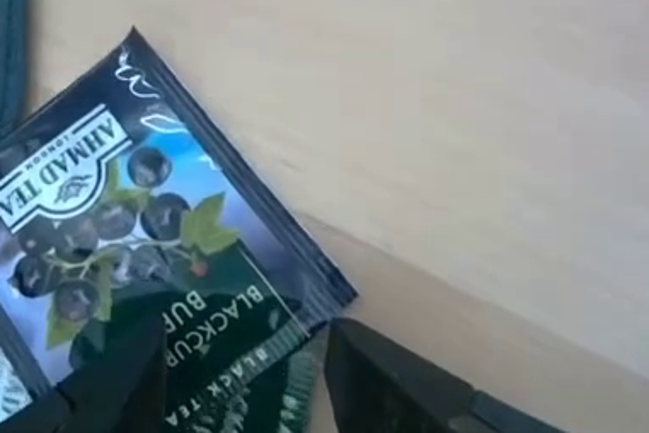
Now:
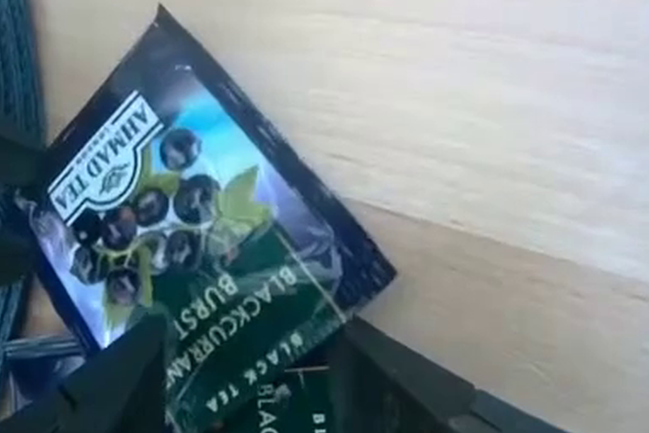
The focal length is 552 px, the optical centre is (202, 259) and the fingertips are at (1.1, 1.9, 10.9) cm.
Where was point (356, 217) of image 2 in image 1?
[318, 243]
